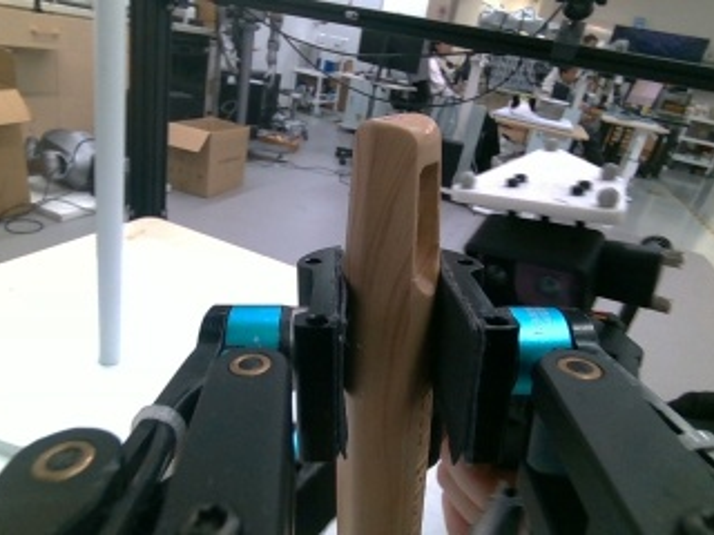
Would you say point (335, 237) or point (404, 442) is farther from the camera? point (335, 237)
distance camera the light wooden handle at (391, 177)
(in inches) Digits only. 3.3
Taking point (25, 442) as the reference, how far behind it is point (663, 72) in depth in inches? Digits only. 21.3
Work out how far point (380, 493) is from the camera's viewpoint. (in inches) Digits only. 3.9
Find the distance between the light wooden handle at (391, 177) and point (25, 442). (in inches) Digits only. 13.7
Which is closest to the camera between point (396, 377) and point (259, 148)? point (396, 377)
